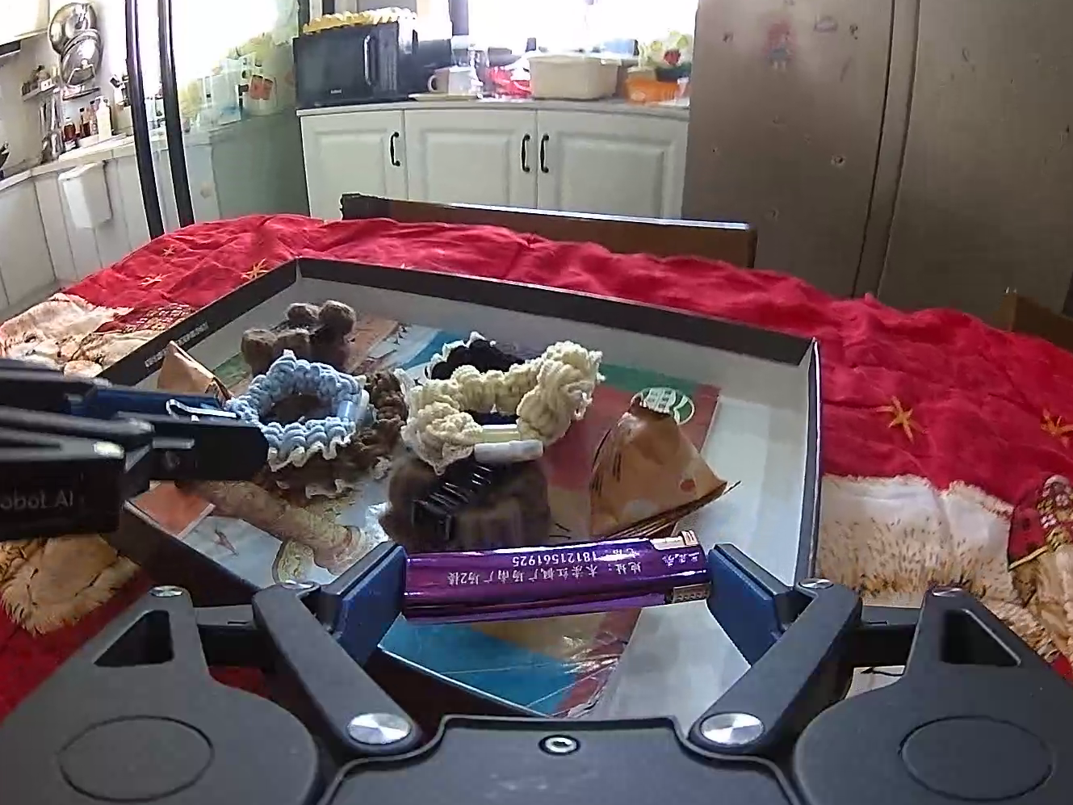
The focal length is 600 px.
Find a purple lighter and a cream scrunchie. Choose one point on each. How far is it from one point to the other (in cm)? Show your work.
Purple lighter: at (600, 575), depth: about 13.5 cm
Cream scrunchie: at (546, 392), depth: about 19.2 cm
Gap across the image: about 4.5 cm
Depth gap = 19.2 - 13.5 = 5.7 cm
Total distance = sqrt(gap across the image^2 + depth gap^2) = sqrt(4.5^2 + 5.7^2) = 7.3 cm
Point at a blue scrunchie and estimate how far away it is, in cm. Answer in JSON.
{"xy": [295, 443], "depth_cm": 21.0}
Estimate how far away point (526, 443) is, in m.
0.19
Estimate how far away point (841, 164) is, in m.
1.03
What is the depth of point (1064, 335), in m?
0.41
